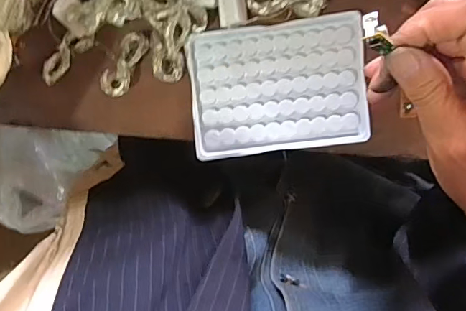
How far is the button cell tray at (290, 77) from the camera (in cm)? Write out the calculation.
Edges: (191, 96), (364, 76)
True size ~ 13.1 cm
Apparent size = sqrt((364 - 191)**2 + (96 - 76)**2) = 174 px
Focal length ~ 450 px
Depth = focal length * true size / apparent size = 450 * 13.1 / 174 = 33.9 cm
